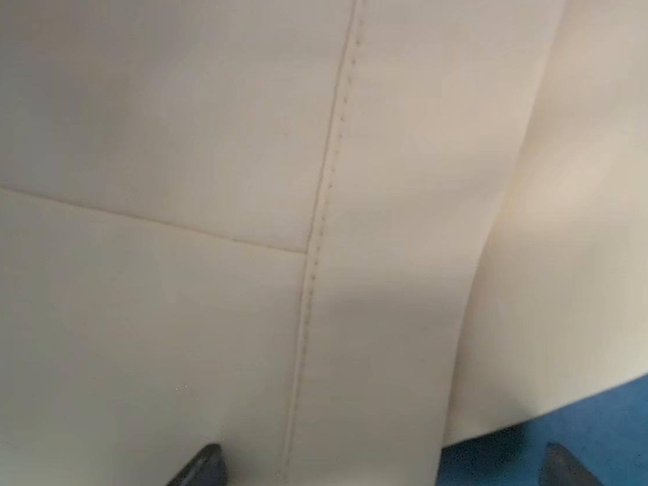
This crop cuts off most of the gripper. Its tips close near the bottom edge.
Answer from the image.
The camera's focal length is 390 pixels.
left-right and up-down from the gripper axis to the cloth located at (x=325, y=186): 0.012 meters left / 0.060 meters up
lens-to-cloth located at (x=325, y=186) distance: 0.089 meters
